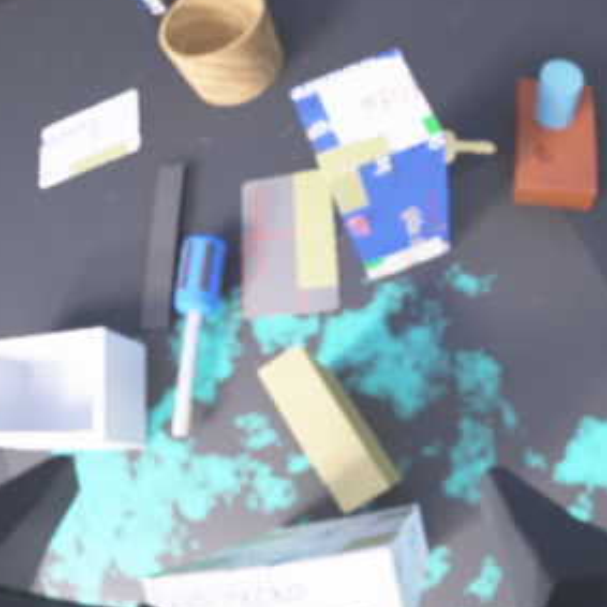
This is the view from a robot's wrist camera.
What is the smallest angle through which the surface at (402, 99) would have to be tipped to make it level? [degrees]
0°.

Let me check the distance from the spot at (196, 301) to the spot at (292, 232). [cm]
6.8 cm.

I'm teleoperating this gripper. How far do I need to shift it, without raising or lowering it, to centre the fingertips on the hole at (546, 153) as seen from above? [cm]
19.1 cm.

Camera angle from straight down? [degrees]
21°.

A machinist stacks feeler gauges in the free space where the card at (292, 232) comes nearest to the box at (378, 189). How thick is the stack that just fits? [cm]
0.7 cm.

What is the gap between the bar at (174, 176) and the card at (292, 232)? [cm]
3.9 cm.

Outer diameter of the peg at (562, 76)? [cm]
2.2 cm.

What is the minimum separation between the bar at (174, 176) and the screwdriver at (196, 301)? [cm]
0.9 cm.

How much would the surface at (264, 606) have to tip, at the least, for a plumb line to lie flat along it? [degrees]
90°.

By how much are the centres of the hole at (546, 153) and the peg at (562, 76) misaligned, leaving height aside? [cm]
2.8 cm.

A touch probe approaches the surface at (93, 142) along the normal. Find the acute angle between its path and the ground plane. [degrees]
90°.

